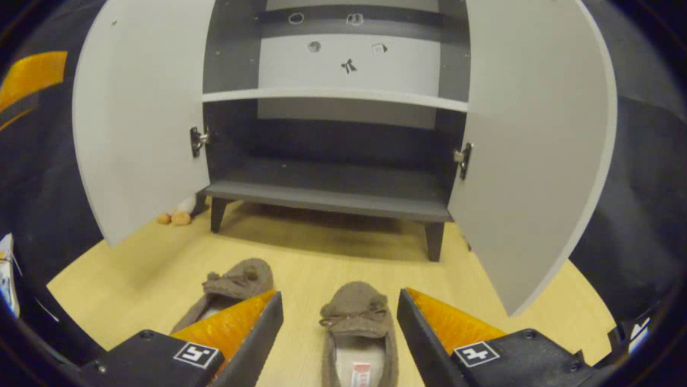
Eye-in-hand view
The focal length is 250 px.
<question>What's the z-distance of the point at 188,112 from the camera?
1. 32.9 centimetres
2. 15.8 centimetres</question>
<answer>1</answer>
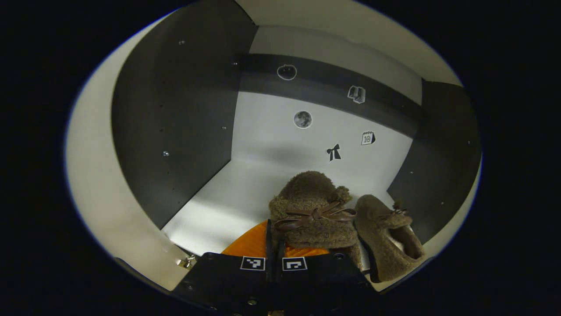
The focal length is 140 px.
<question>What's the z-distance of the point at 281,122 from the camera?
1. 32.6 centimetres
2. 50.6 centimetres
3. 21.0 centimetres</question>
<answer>1</answer>
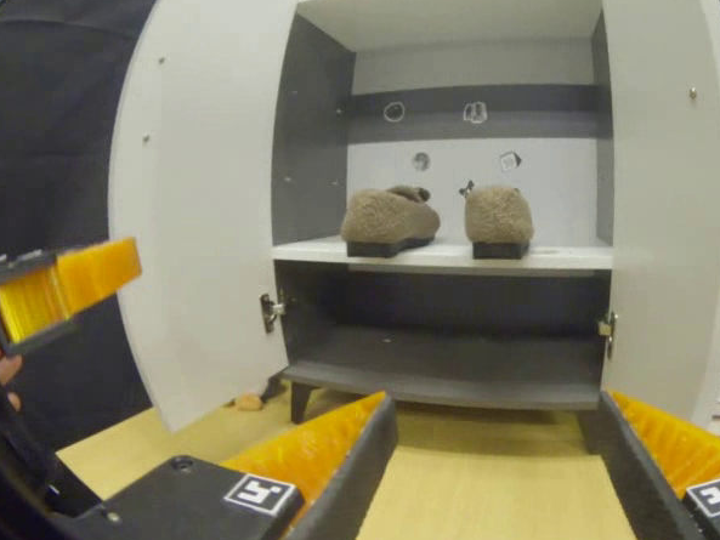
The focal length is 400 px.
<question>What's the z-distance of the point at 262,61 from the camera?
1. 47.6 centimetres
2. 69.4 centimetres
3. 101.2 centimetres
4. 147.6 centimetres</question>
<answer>1</answer>
